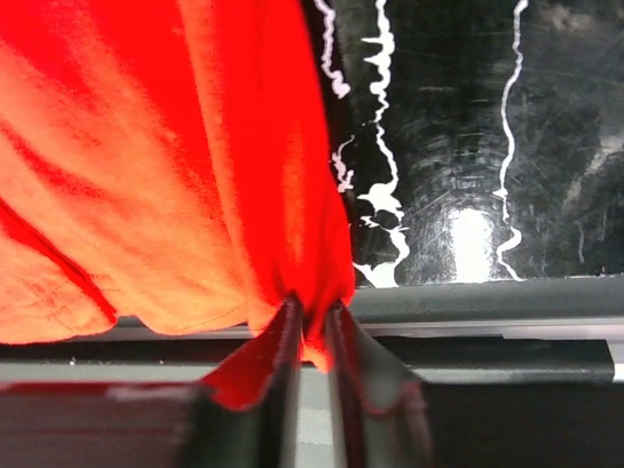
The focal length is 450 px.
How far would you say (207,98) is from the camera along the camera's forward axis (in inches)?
3.87

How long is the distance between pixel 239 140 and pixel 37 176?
0.198ft

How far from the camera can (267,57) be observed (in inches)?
3.68

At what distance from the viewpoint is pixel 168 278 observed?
0.139m

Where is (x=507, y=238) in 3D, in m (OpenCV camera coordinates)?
(0.052, 0.001, 0.118)

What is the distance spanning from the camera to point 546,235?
0.114m

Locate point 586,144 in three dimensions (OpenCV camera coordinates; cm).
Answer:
(6.0, -1.9, 9.7)

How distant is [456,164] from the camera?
10.6cm

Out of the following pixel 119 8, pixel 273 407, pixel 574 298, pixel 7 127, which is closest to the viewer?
pixel 273 407

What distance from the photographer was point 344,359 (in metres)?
0.091

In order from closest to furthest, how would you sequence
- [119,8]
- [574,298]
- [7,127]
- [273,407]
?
[273,407] → [119,8] → [7,127] → [574,298]

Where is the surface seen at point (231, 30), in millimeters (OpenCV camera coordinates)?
(-16, -40, 90)

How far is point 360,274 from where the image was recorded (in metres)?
0.136

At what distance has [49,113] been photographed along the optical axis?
0.356 ft

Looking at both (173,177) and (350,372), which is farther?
(173,177)

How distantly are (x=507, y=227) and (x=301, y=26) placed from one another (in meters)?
0.070

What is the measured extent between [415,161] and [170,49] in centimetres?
6.0

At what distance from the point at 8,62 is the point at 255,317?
0.291 ft

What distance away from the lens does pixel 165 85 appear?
100mm

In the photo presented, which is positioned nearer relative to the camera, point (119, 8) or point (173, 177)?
point (119, 8)

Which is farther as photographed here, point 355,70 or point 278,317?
point 278,317

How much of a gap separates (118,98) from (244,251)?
0.154 feet

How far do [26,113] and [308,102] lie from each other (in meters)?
0.069
